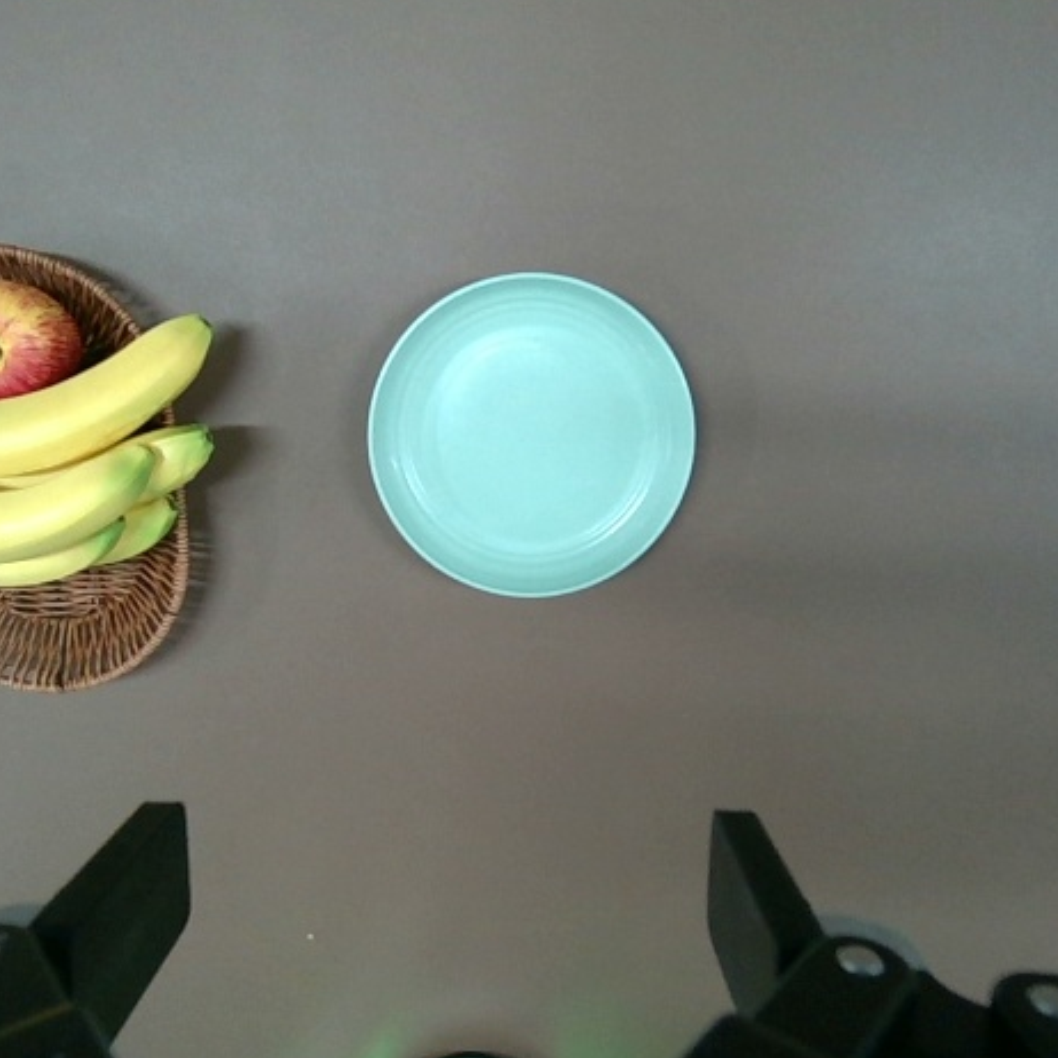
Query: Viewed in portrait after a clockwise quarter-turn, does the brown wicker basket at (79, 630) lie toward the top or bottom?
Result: top
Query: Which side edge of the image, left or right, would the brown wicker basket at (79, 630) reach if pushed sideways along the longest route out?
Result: right
